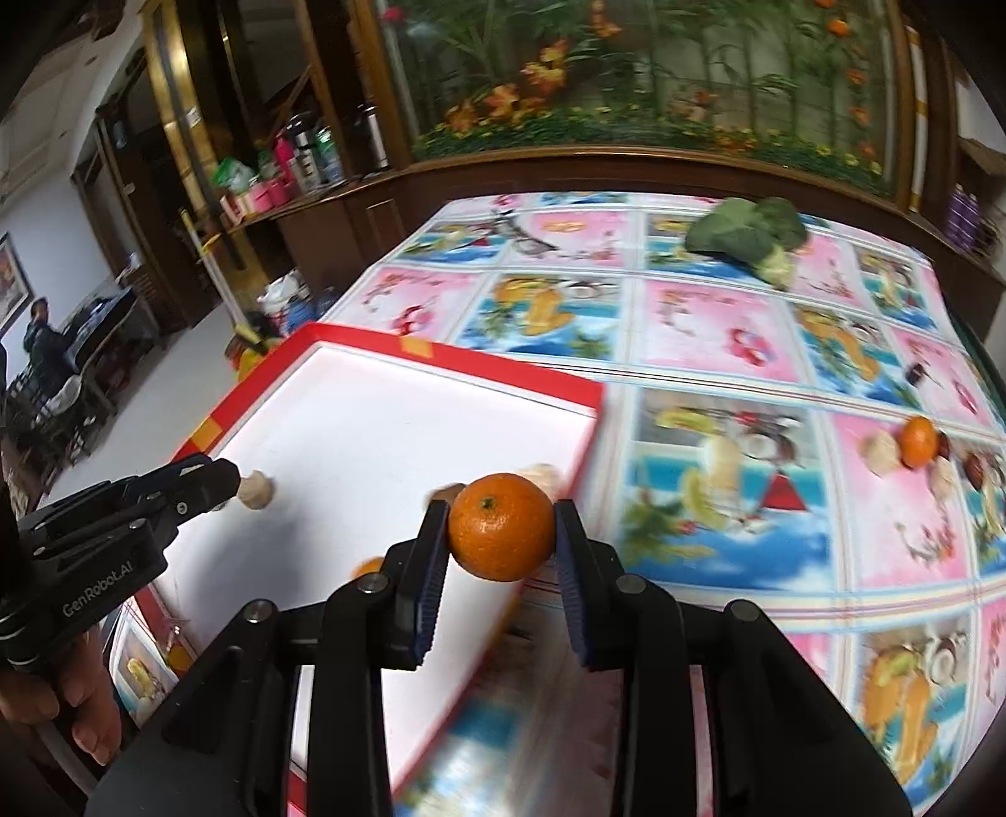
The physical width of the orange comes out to 2.9 cm.
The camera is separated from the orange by 9.6 cm.
